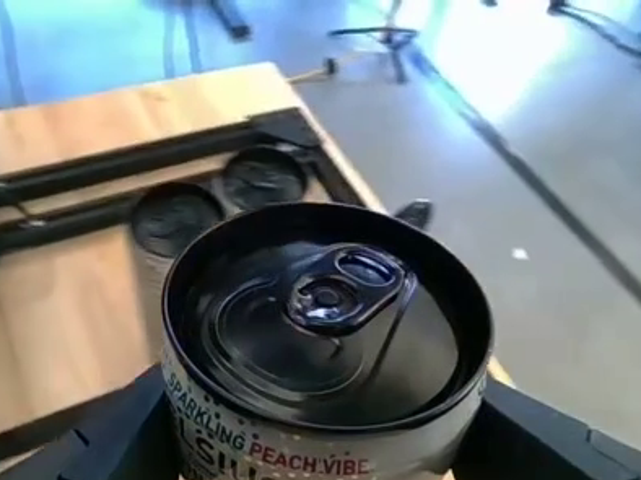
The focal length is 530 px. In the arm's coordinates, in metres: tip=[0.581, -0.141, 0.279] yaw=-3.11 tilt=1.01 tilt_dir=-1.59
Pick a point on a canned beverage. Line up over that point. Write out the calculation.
Canned beverage: pixel (314, 391)
Spot straight below the gripper: (326, 382)
Offset right in the image ≈ -0.008 m
Offset up in the image ≈ -0.018 m
Image right, in the arm's axes = (cos(yaw), sin(yaw)) = (cos(-3.11), sin(-3.11)) = (-1.000, -0.032)
Image up, in the arm's axes = (-sin(yaw), cos(yaw)) = (0.032, -1.000)
Move = offset right × image right + offset up × image up = -0.008 × (-1.000, -0.032) + (-0.018) × (0.032, -1.000) = (0.007, 0.018) m
Goal = tip + move = (0.581, -0.141) + (0.007, 0.018) = (0.588, -0.123) m
Distance to move = √(0.007² + 0.018²) = 0.019 m
Lined up before moving (within 0.02 m)? 0.019 < 0.02, so yes
